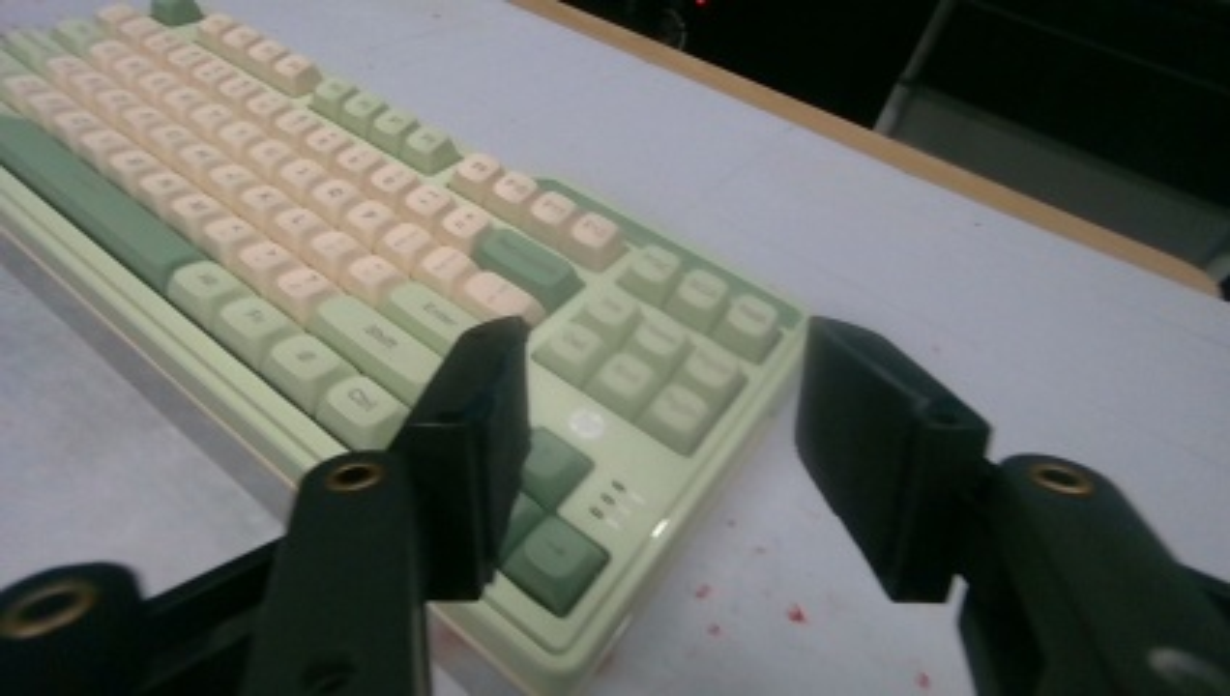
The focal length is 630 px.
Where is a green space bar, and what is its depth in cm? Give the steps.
Pixel: (120, 224)
Edge pixels: (75, 221), (107, 181)
Apparent size = √((107 - 75)² + (221 - 181)²) = 51 px
Physical size ≈ 1.8 cm
Distance = focal length × physical size / apparent size = 630 × 1.8 / 51 = 22.2 cm
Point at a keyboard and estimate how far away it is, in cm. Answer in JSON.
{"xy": [282, 230], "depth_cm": 21.4}
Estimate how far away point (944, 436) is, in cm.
7.3
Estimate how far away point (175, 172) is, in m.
0.235
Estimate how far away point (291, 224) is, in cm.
21.5
